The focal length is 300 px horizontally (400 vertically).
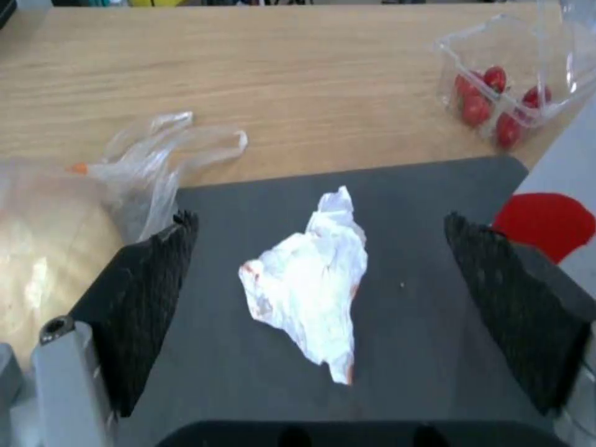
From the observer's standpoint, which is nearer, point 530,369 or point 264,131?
point 530,369

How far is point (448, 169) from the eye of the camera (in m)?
0.282

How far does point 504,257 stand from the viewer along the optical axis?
0.303 feet

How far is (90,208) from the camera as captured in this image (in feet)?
0.551

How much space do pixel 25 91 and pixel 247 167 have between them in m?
0.226

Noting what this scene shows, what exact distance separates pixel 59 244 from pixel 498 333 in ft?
0.625

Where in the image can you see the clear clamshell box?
[509, 92]

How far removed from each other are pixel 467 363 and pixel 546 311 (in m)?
0.128

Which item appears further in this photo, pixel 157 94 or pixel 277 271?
pixel 157 94

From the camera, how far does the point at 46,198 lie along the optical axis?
154 millimetres

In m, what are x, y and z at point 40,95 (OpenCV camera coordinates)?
(-0.247, -0.092, 0.286)

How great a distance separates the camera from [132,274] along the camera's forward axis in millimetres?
82

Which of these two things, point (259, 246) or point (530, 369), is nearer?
point (530, 369)

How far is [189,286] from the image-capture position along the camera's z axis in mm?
196

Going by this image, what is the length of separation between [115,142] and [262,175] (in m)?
0.122

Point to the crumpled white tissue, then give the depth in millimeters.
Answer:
(308, 282), 164 millimeters

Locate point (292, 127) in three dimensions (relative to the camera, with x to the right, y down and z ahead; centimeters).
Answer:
(-0.6, -7.1, 29.5)

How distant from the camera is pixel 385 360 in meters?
0.185

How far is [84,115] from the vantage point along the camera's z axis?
27.8 cm
